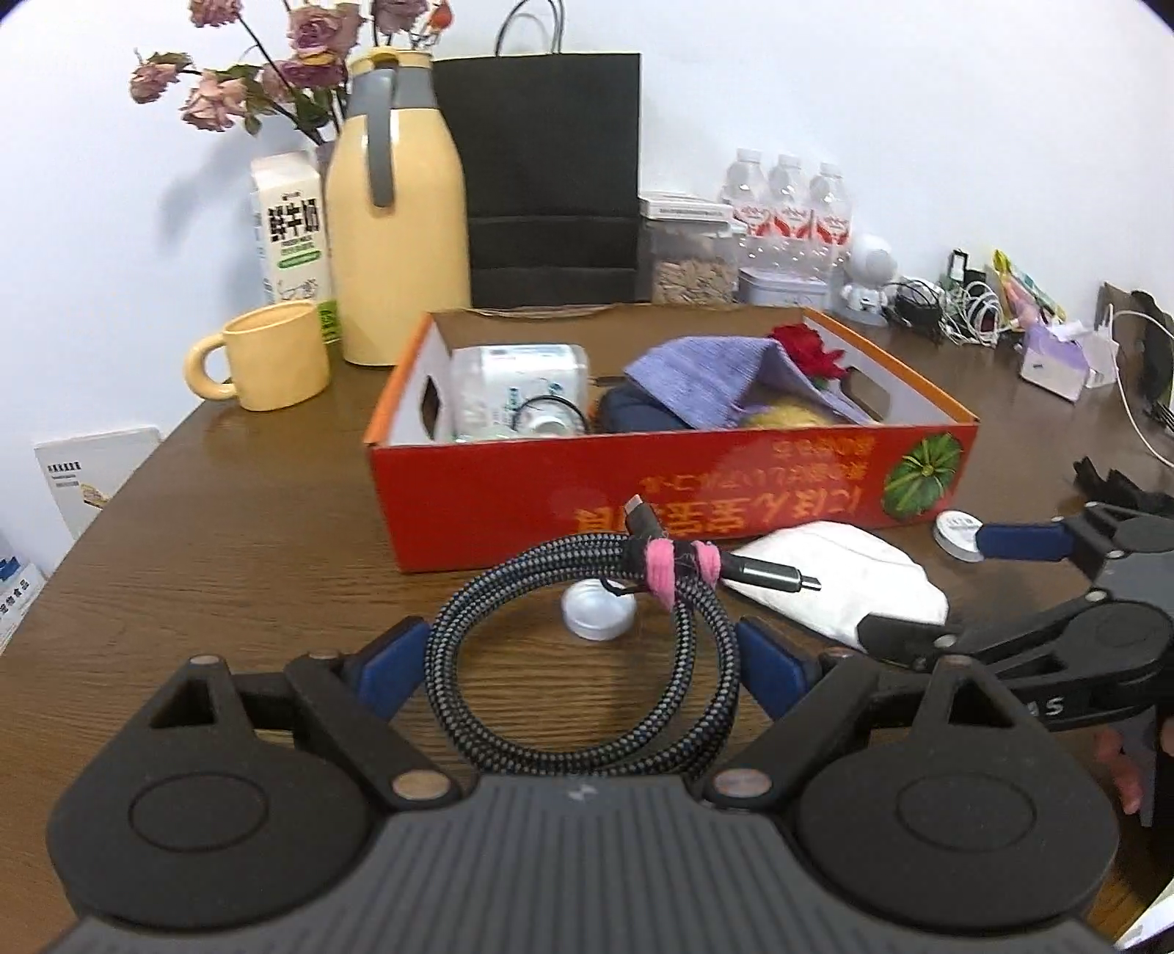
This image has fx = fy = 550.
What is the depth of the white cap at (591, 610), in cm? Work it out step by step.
Actual size ≈ 3.2 cm
Opposite edges: (561, 610), (636, 610)
Apparent size = 636 - 561 = 75 px
Depth = focal length * actual size / apparent size = 550 * 3.2 / 75 = 23.5 cm
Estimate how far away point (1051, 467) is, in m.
0.363
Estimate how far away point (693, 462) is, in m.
0.239
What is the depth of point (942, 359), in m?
0.587
